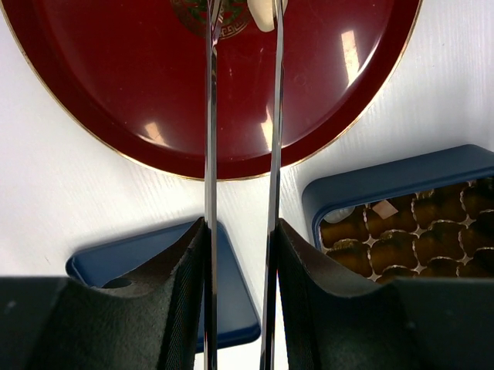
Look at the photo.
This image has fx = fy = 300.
> Under 11 cm from my fingertips to the lacquer-red plate seen at (122, 62)?
no
> Give the distance from the end effector fingertips to the gridded tray seen at (438, 235).
25.7 cm
